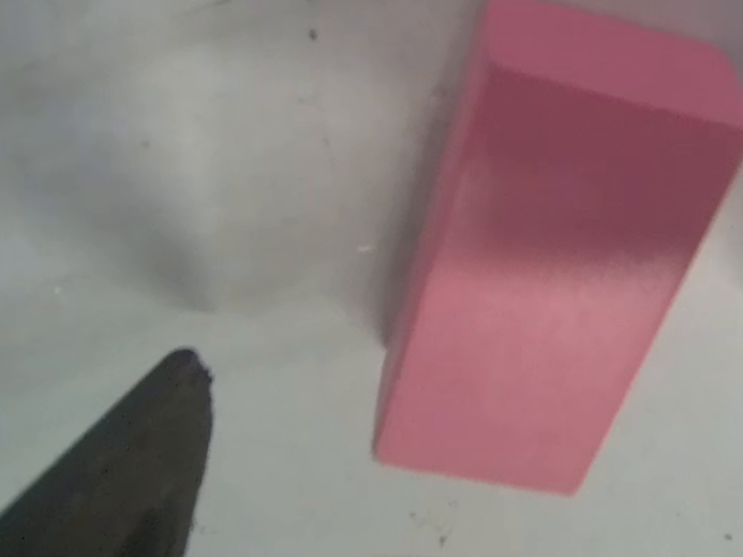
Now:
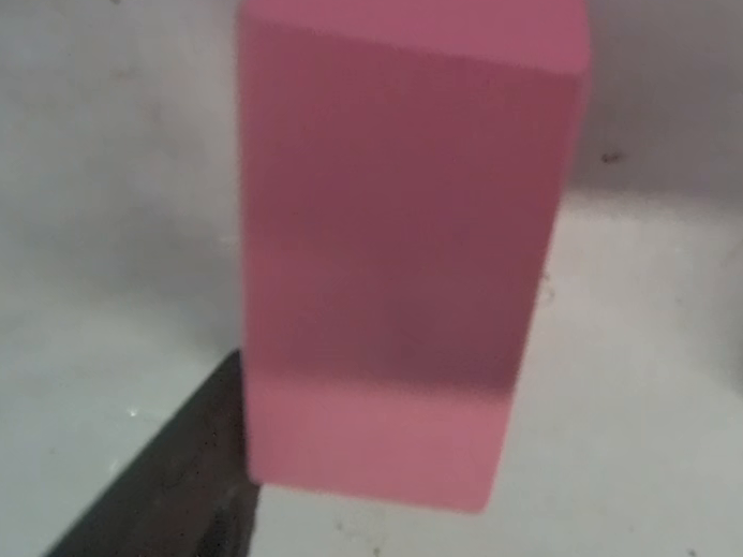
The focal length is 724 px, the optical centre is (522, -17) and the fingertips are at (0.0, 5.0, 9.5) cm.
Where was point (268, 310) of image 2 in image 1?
[438, 313]
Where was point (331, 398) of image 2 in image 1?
[473, 390]
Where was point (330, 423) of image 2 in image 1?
[466, 412]
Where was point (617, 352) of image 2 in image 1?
[694, 352]
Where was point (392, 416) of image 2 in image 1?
[526, 404]
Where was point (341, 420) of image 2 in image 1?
[476, 409]
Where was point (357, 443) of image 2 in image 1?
[488, 429]
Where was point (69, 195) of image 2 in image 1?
[225, 207]
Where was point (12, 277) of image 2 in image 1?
[150, 282]
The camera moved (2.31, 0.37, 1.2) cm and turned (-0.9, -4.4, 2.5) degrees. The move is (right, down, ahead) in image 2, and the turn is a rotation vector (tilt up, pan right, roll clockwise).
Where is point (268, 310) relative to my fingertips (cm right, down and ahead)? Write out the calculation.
Same point in image 1: (438, 313)
Lens distortion: small
With the camera's turn undone = (438, 313) rotated by (0.9, 4.4, -2.5) degrees = (508, 300)
Disparity in x = 508 - 268 = 240 px
Pixels from centre = 508 - 522 = -14 px
Depth = (focal length * move right - pixels from centre * move ahead) / disparity = (724 * 2.31 - (-14) * 1.2) / 240 = (1672.44 - (-16.8)) / 240 = 1689.24 / 240 = 7.0 cm
Right of the camera: about -2.5 cm
Down from the camera: about 3.0 cm
Offset = (right, down, depth) - fingertips = (-2.5, 3.0, 7.0) - (0.0, 5.0, 9.5) = (-2.5, -2.0, -2.5) cm
Between the fingers? no
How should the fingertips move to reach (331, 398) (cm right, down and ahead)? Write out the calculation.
Same point in image 1: (473, 390)
Lens distortion: small
With the camera's turn undone = (473, 390) rotated by (0.9, 4.4, -2.5) degrees = (546, 375)
Disparity in x = 546 - 331 = 215 px
Pixels from centre = 546 - 522 = 24 px
Depth = (focal length * move right - pixels from centre * move ahead) / disparity = (724 * 2.31 - 24 * 1.2) / 215 = (1672.44 - 28.8) / 215 = 1643.64 / 215 = 7.6 cm
Right of the camera: about -2.0 cm
Down from the camera: about 4.1 cm
Offset = (right, down, depth) - fingertips = (-2.0, 4.1, 7.6) - (0.0, 5.0, 9.5) = (-2.0, -0.9, -1.9) cm
Between the fingers? maybe
